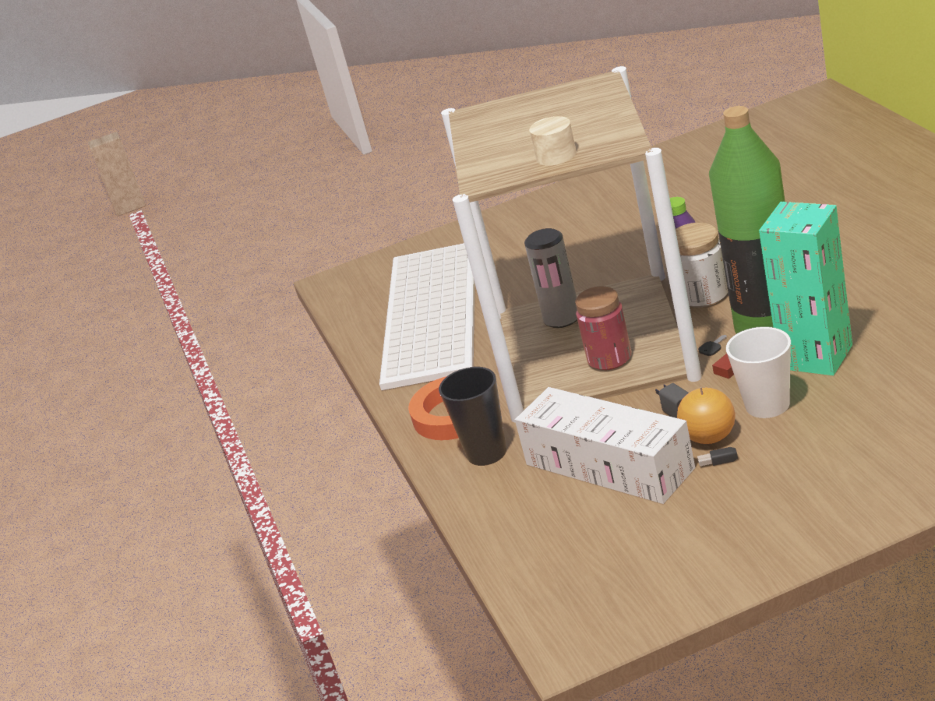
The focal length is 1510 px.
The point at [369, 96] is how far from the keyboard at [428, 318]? 3.45m
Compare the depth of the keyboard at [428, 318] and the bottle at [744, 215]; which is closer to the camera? the bottle
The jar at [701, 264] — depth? 2.03m
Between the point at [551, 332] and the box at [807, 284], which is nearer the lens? the box at [807, 284]
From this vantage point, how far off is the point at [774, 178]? 1.85m
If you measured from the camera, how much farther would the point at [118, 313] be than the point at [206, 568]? 1.15m
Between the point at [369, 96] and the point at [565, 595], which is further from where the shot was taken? the point at [369, 96]
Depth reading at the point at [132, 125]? 5.84m
